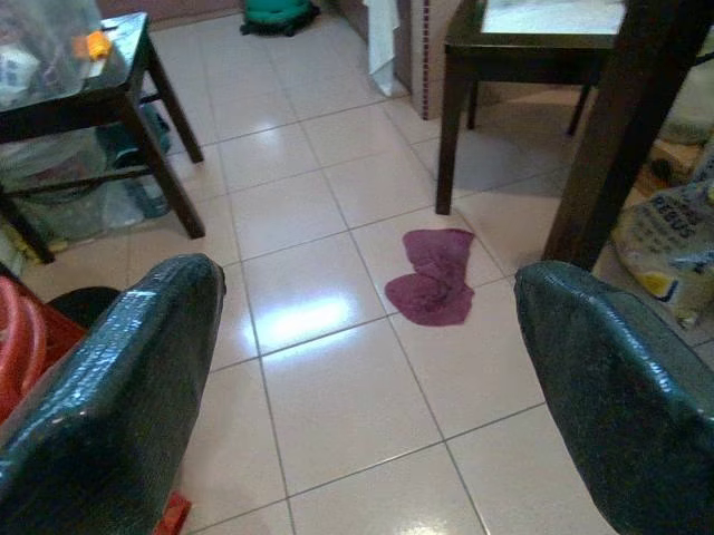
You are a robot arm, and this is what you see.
Operator: Estimate depth: point column 247, row 339. Give it in millimeters. A rough figure will do.
Robot: 939
Operator: Quick one: how much further out is point column 414, row 274 than point column 348, row 382? Give it in millimeters. A rough figure will do.
Robot: 139
Operator: closer to camera: point column 478, row 290 or point column 476, row 480?
Robot: point column 476, row 480
